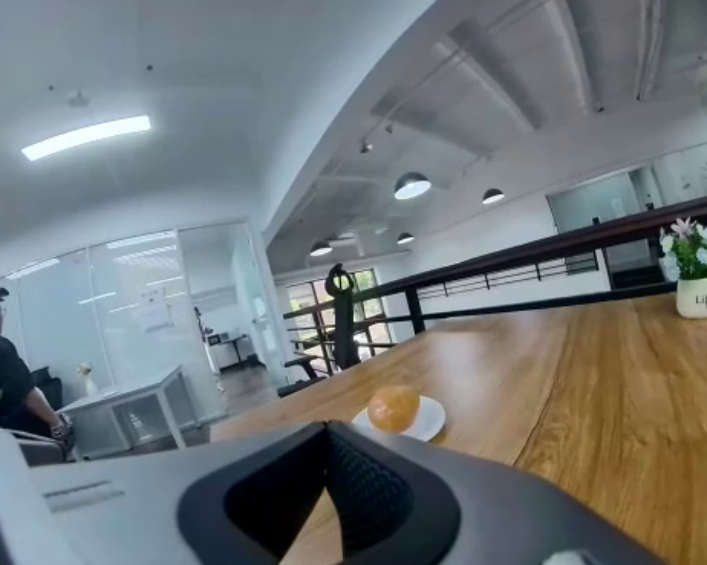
From the lens, the food located at (394, 408) is about 0.31 metres away.
From the spot at (187, 285) to the food located at (394, 408) it is 2.90 metres.
In the real scene, the spot at (286, 348) and the spot at (426, 106) are separated by 4.27 metres, point to point.
Comparing the spot at (143, 172) and the spot at (409, 133), the more distant object is the spot at (409, 133).
As far as I can tell, the spot at (329, 522) is 0.17 metres from the camera.
As far as I can tell, the spot at (539, 317) is 0.63 metres from the camera.
Between the spot at (426, 106) and the spot at (187, 285), the one that lies farther from the camera is the spot at (426, 106).
